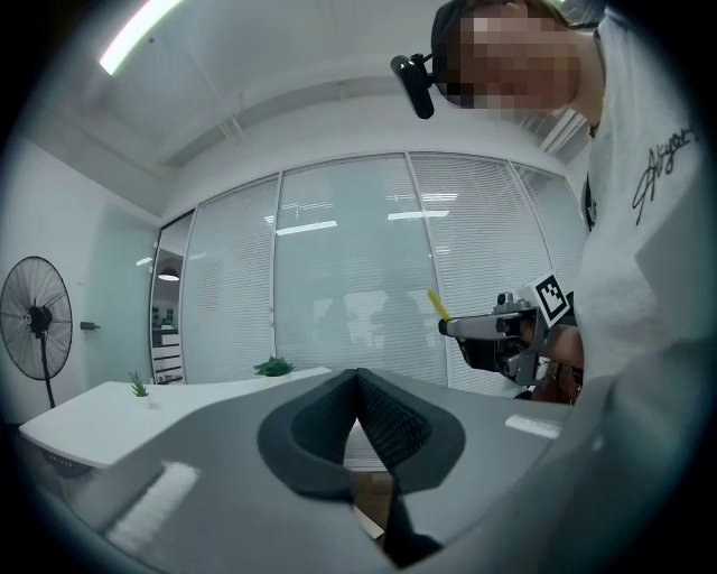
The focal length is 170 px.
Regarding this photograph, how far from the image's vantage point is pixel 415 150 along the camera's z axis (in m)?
1.217

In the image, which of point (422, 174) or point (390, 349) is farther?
point (422, 174)

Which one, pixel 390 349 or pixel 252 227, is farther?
pixel 252 227

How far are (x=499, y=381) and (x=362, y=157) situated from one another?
201.6cm

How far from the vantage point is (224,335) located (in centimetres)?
108.3

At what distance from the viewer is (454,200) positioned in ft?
3.657

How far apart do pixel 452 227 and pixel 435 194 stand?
0.972ft

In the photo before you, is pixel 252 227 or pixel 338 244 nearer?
pixel 338 244

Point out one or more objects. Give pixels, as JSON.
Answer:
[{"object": "fan", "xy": [34, 318]}, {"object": "knife", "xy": [436, 302]}]

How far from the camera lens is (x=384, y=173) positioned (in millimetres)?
1204

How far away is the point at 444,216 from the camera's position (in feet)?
3.585

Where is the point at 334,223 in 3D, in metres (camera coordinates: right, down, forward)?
(-0.177, -0.442, 1.151)

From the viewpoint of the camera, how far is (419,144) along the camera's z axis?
4.045ft

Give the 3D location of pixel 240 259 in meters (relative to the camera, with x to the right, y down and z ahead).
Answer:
(-0.961, -0.212, 1.191)

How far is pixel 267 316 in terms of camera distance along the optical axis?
107.2cm

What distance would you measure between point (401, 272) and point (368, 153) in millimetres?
1104

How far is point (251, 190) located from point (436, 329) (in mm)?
1956

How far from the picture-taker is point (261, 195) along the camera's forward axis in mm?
1301
